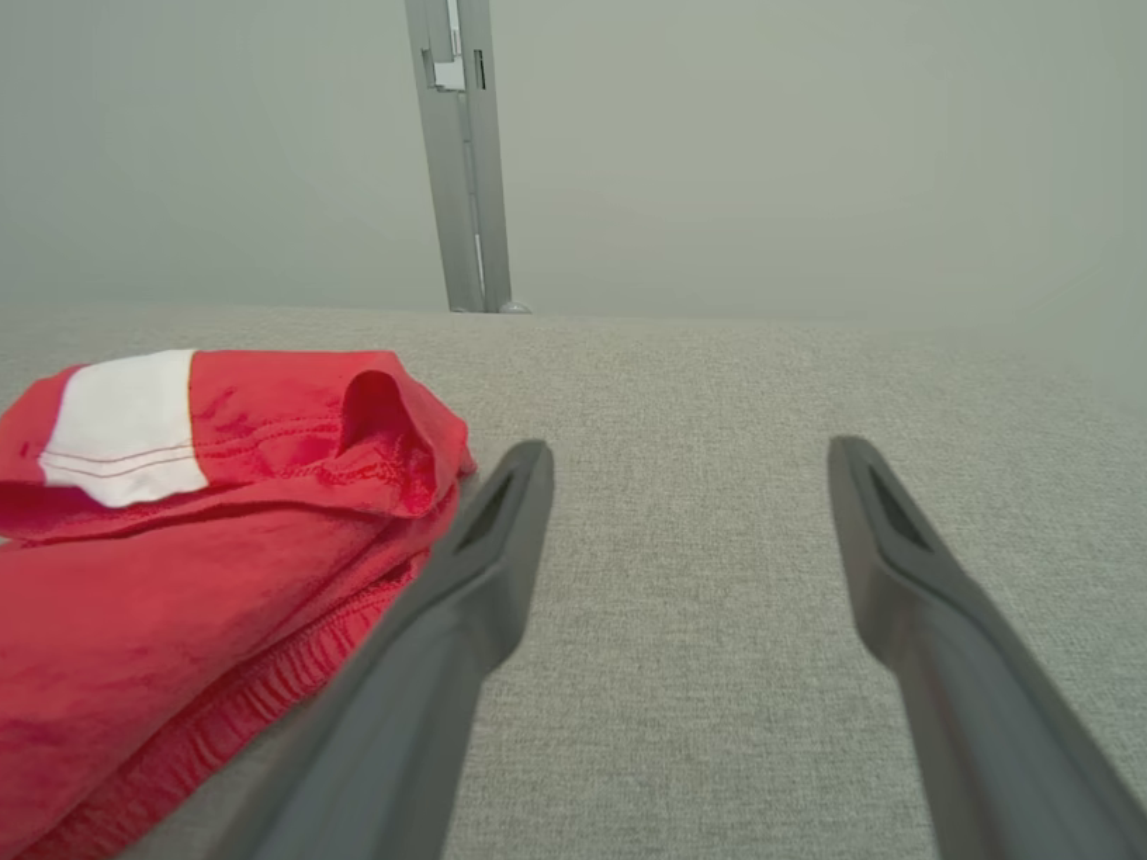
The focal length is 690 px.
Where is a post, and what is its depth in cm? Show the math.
Location: (456, 99)
Opposite edges: (419, 109), (496, 101)
Apparent size = sqrt((496 - 419)^2 + (109 - 101)^2) = 77 px
True size ≈ 7.6 cm
Distance = focal length * true size / apparent size = 690 * 7.6 / 77 = 68.1 cm
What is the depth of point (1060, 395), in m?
0.421
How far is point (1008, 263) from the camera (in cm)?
76.6
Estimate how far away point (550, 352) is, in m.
0.420
